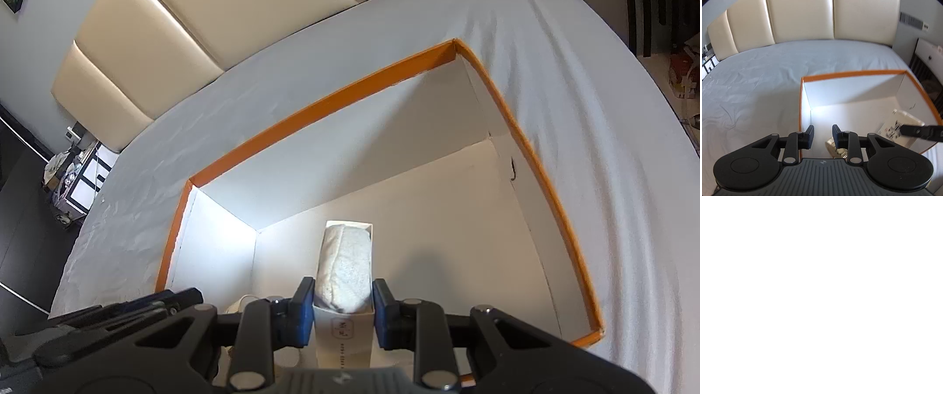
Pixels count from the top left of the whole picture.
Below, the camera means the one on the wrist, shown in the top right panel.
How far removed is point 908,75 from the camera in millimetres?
232

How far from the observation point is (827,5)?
511mm

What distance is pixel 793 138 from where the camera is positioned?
0.294 feet

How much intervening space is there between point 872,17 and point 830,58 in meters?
0.43

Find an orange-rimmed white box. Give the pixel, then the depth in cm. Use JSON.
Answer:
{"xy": [852, 74], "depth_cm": 24.3}

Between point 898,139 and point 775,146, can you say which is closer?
point 775,146

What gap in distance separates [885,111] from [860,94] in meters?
0.09

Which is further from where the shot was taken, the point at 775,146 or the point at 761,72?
the point at 761,72

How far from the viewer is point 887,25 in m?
0.53

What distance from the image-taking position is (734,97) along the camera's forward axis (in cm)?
38.6

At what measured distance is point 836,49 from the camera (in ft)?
1.90

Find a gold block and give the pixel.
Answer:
(834, 148)

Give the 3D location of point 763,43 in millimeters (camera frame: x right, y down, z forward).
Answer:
(-487, -470, 747)

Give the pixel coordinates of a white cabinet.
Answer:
(929, 53)

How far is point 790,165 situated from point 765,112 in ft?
1.01

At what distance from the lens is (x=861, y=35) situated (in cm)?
64.0

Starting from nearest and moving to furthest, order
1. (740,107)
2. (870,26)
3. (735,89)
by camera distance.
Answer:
1. (740,107)
2. (735,89)
3. (870,26)

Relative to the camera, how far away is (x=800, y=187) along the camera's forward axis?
40mm

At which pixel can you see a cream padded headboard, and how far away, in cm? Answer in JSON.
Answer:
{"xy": [799, 20], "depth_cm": 60.8}

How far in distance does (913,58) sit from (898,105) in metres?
0.83

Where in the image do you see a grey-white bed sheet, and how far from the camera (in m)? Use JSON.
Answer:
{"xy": [754, 78], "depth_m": 0.462}

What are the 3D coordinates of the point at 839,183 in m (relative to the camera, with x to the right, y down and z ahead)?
(0.008, 0.040, 0.042)

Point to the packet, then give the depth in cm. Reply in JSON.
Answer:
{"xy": [896, 125], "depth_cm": 16.1}
